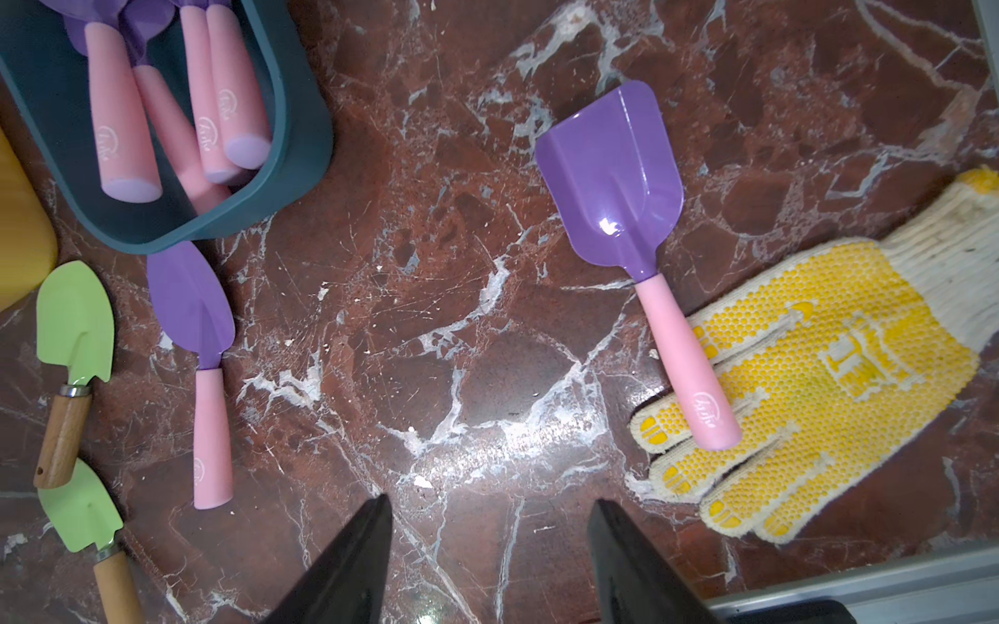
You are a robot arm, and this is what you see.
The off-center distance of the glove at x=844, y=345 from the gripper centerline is 20.4 cm to the right.
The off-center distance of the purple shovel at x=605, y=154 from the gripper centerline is 6.6 cm to the right.
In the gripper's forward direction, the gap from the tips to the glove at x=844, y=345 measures 11.2 cm.
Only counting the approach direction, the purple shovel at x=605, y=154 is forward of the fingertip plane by 15.9 cm.
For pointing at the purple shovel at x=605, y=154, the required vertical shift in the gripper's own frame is up.
